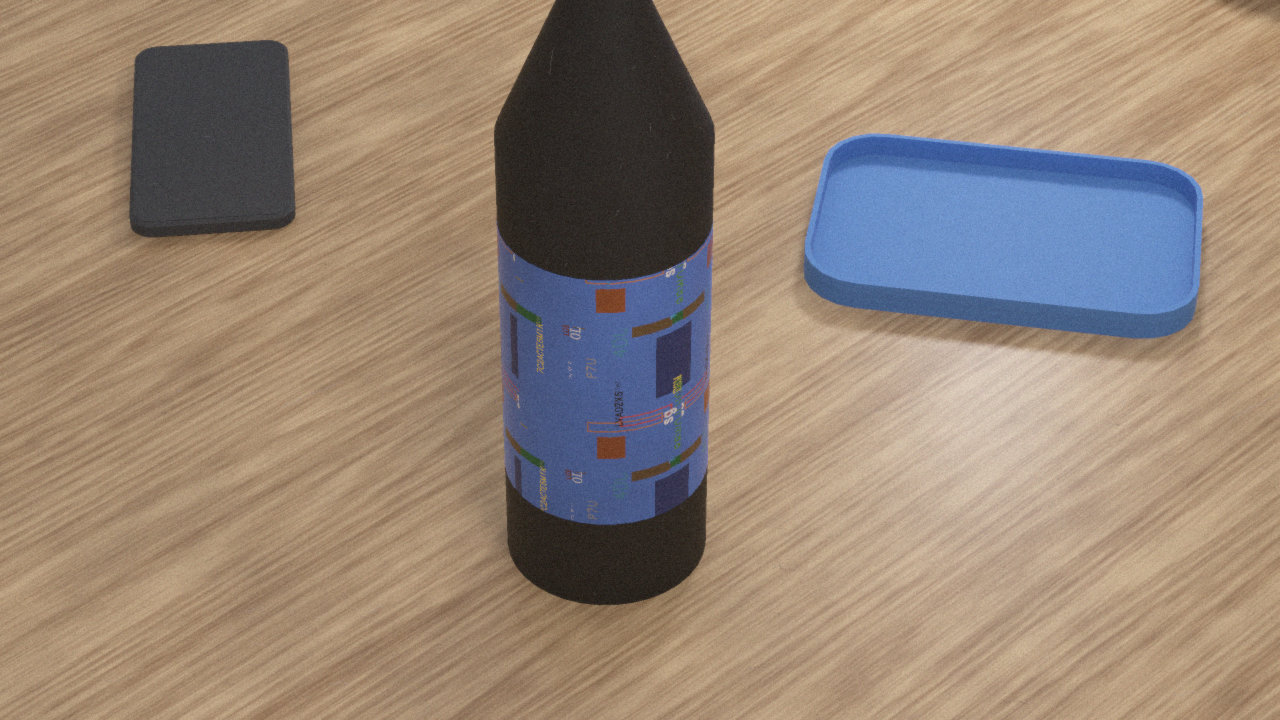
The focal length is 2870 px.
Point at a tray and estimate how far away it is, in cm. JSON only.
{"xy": [1006, 235], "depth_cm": 125.3}
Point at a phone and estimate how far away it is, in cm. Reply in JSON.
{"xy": [211, 139], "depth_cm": 130.1}
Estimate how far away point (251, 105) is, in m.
1.32
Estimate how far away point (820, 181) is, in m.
1.27
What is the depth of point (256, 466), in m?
1.13
